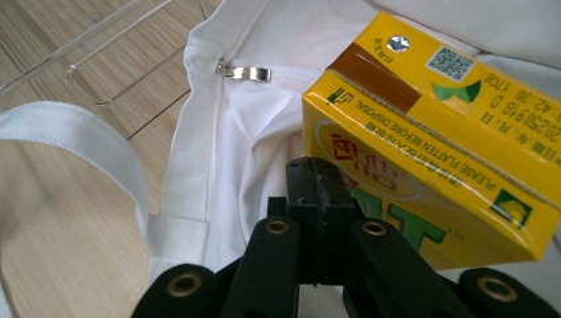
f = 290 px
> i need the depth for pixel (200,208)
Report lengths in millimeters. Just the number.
170
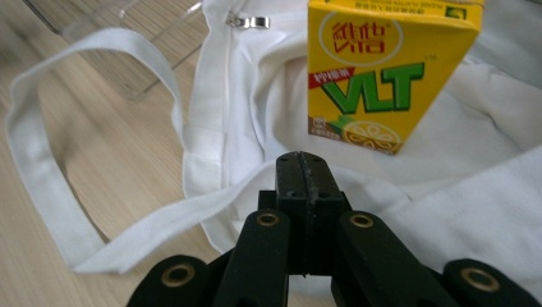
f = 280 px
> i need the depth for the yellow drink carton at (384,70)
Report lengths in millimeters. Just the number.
127
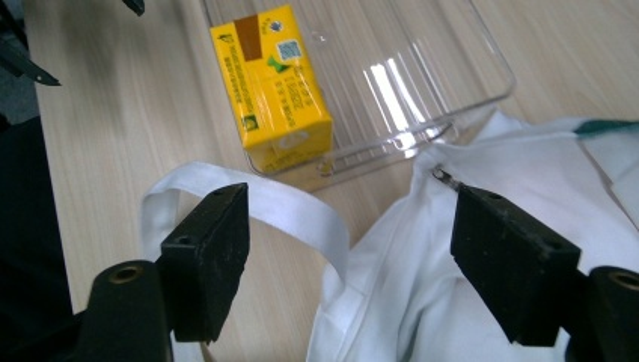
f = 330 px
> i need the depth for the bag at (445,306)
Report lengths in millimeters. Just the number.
200
